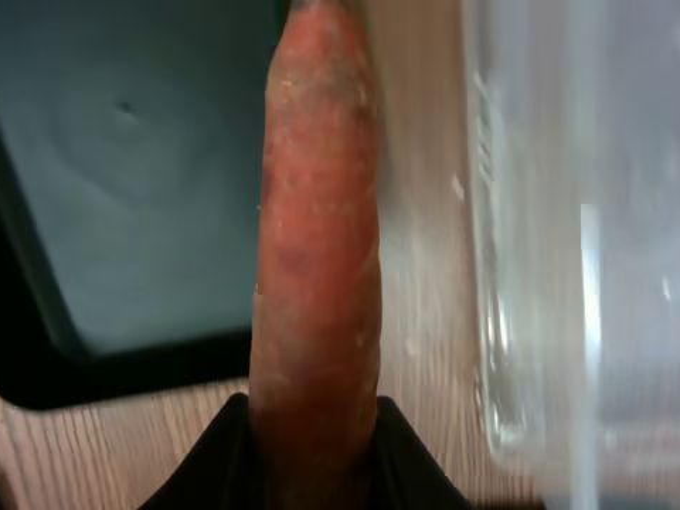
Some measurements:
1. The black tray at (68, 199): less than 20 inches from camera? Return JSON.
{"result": true}
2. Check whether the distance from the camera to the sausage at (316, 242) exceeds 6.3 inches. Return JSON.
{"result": false}
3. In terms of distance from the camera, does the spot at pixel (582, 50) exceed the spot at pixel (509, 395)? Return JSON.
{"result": false}
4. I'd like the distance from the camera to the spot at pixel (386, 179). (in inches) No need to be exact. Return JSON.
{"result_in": 9}
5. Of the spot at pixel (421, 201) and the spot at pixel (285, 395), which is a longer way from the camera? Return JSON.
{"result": "spot at pixel (421, 201)"}
